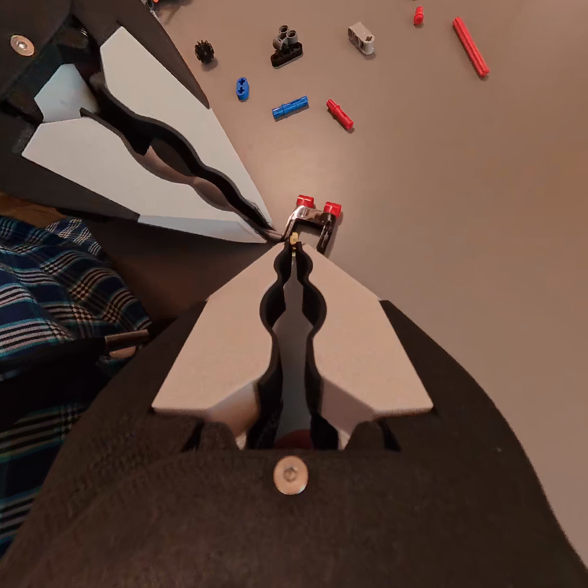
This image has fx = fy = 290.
dist the surface at (x=411, y=386) to the surface at (x=497, y=448)? Report lengths in mm.
approx. 18 millimeters

Which one's further back, the surface at (x=151, y=297) or the surface at (x=497, y=448)?
the surface at (x=151, y=297)

Depth reading at the surface at (x=153, y=230)? Report lengths in mm.
approx. 182 millimeters

Quick one: depth of the surface at (x=136, y=245)? Report lengths in mm.
approx. 181 millimeters

Let me know whether the surface at (x=249, y=229) is farther from the camera than 70 millimeters.
yes

Which is nearer in depth, the surface at (x=56, y=261) or the surface at (x=411, y=386)?
the surface at (x=411, y=386)

Give the 3D distance separating the surface at (x=151, y=297) and the surface at (x=56, y=261). Report lengths in mm.
approx. 48 millimeters

what is distance between the surface at (x=249, y=229) and the surface at (x=153, y=230)
Report lengths in mm.
approx. 72 millimeters

